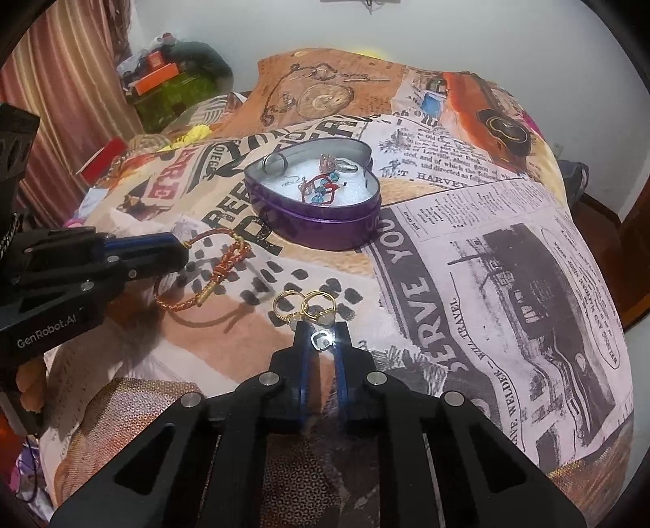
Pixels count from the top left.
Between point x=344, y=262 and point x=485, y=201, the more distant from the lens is point x=485, y=201.
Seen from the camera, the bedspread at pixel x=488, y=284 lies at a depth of 12.5 centimetres.
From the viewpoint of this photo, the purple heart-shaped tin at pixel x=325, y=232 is 14.7 centimetres away.
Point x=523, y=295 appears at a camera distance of 11.5 centimetres.
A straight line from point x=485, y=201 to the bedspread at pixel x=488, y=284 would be 9.1 centimetres long.
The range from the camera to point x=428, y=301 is 12.5 centimetres.
